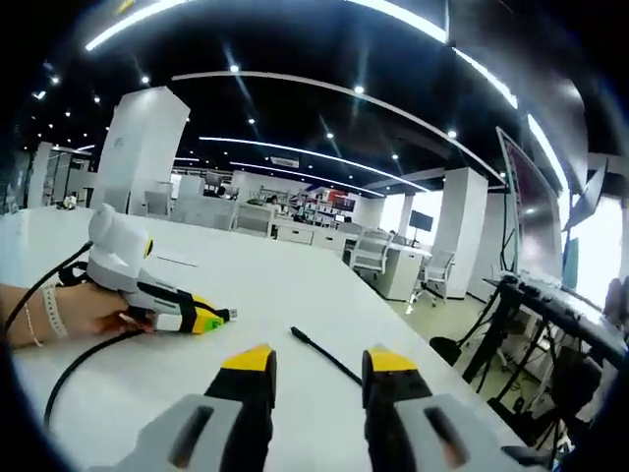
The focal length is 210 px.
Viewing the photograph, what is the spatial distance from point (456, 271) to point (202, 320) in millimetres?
4001

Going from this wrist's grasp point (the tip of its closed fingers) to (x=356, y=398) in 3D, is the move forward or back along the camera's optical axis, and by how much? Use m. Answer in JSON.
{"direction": "forward", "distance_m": 0.035}

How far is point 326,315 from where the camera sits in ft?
1.122

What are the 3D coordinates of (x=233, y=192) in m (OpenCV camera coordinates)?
(-2.190, -1.541, 4.945)

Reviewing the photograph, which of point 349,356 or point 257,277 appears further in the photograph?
point 257,277

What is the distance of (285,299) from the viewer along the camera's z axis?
37.2 cm

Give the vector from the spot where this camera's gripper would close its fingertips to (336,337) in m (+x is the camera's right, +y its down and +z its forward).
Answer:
(0.016, 0.068, 0.149)

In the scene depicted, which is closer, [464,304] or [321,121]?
[464,304]

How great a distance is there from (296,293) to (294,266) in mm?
198

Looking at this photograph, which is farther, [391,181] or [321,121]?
[391,181]

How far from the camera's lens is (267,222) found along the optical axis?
7.274 feet

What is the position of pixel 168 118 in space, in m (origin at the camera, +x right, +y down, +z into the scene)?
(-2.297, -2.053, 2.067)

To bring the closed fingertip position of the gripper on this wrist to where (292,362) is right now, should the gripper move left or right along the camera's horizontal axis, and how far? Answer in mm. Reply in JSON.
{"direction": "left", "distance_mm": 39}

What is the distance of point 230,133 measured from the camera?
14.160 ft

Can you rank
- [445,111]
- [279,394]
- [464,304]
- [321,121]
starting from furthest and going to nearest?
[321,121]
[464,304]
[445,111]
[279,394]

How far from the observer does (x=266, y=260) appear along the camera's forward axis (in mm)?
620

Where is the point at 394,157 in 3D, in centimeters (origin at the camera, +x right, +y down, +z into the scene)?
(177.5, -214.3, 416.9)

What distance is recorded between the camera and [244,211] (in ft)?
7.014

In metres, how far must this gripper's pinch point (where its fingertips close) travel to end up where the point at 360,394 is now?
0.103

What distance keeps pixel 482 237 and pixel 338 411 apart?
524.7 centimetres

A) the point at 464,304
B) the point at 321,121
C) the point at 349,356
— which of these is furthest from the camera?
the point at 321,121

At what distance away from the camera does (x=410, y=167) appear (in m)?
4.582

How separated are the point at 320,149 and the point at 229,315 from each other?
5.347 metres

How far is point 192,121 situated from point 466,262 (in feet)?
21.919

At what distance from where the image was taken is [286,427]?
11.8cm

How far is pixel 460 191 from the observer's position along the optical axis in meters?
3.071

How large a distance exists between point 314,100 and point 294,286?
3.495 meters
